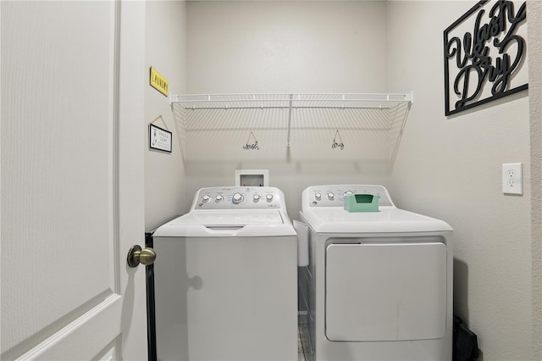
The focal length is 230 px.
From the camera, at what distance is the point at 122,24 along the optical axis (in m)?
0.68

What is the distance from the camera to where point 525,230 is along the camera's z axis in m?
0.95

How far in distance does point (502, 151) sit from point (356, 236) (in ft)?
2.45

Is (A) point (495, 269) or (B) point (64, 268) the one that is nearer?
(B) point (64, 268)

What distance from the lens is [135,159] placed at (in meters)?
0.74

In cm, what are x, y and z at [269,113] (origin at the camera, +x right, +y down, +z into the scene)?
(-1, -59, 203)

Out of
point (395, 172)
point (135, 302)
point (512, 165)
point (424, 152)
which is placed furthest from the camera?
point (395, 172)

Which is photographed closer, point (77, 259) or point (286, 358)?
point (77, 259)

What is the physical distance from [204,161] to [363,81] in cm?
158

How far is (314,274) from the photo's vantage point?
1197mm

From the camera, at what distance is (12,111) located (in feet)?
1.32

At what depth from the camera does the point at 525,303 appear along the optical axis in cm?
95

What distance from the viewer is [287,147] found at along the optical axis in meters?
2.04

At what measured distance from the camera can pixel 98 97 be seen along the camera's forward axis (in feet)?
1.95

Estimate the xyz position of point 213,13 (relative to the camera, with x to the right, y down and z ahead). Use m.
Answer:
(-0.50, -1.46, 2.02)

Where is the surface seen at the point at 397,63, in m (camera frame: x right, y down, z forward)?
(1.05, -0.96, 1.90)

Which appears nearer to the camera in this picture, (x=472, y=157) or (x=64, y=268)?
(x=64, y=268)

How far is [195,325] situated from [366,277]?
2.90ft

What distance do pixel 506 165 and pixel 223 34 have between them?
2.15 meters

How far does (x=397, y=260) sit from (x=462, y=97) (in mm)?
945

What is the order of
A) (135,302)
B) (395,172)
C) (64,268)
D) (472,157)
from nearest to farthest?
1. (64,268)
2. (135,302)
3. (472,157)
4. (395,172)

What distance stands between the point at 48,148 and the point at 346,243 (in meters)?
1.15

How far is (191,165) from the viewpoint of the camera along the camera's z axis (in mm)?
2037
